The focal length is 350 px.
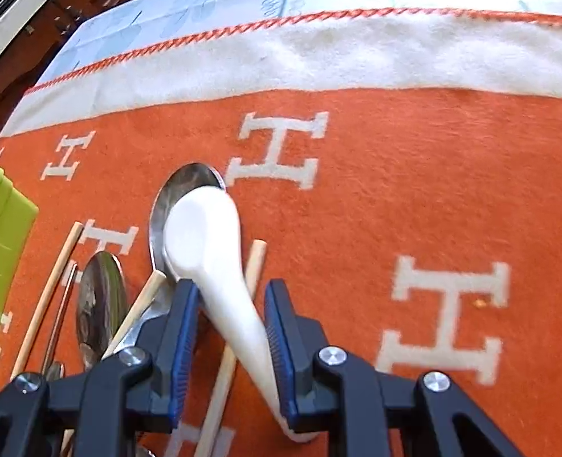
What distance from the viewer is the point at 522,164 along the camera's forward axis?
0.123 meters

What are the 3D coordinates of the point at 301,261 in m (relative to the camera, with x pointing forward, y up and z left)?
(0.139, -0.013, -0.008)

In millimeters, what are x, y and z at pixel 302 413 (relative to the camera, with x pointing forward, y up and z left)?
(71, -42, -6)

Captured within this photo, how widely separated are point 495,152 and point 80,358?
0.221m

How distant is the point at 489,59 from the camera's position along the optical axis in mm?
147

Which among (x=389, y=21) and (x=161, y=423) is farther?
(x=389, y=21)

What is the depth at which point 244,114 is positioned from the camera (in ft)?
0.595

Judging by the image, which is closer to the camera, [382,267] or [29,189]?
[382,267]

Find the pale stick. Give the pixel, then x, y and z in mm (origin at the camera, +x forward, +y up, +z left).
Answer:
(228, 353), at (129, -49, 19)

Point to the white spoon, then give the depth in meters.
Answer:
(208, 233), 0.135 meters

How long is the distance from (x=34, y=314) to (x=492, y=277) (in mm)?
232

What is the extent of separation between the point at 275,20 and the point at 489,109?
15.5cm

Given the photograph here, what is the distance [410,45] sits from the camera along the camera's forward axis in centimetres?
16.6

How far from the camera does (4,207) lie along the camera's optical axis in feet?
0.600

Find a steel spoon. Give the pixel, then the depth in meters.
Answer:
(183, 185), 0.162 meters

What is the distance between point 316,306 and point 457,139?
94 mm

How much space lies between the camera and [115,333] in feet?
0.419

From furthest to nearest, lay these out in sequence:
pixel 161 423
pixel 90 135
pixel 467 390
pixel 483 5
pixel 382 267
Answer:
pixel 90 135 → pixel 483 5 → pixel 382 267 → pixel 467 390 → pixel 161 423

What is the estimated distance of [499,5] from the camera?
16.2cm

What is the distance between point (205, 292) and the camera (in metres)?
0.125
